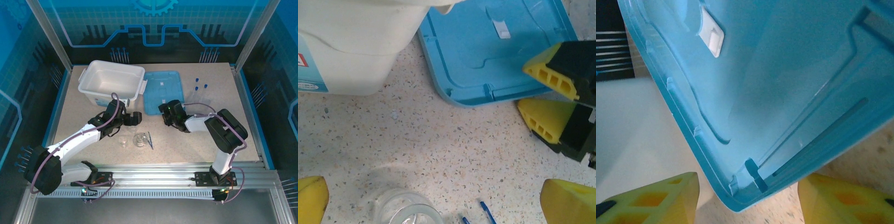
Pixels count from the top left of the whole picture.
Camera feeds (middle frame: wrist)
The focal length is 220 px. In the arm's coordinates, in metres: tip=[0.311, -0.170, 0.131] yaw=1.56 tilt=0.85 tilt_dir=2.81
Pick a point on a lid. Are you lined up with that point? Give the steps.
Lid: at (497, 34)
Where the gripper would land if it went straight down: (391, 185)
Offset right in the image ≈ 0.127 m
Offset up in the image ≈ 0.190 m
Image right, in the arm's axes = (cos(yaw), sin(yaw)) = (cos(1.56), sin(1.56)) = (0.011, 1.000)
Image up, in the arm's axes = (-sin(yaw), cos(yaw)) = (-1.000, 0.011)
Move = offset right · image right + offset up · image up = 0.127 · (0.011, 1.000) + 0.190 · (-1.000, 0.011) = (-0.189, 0.129) m
New position = tip + move = (0.311, -0.170) + (-0.189, 0.129) = (0.122, -0.041) m
Length of the move = √((-0.189)² + 0.129²) = 0.229 m
Lined up (within 0.02 m)? 0.229 ≥ 0.02, so no
